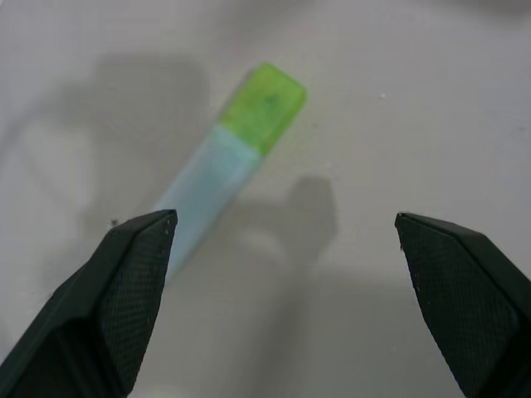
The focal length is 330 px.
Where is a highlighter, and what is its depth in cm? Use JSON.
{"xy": [234, 155], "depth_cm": 14.5}
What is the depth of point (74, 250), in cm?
15.1
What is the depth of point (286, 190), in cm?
14.3
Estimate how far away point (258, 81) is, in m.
0.14
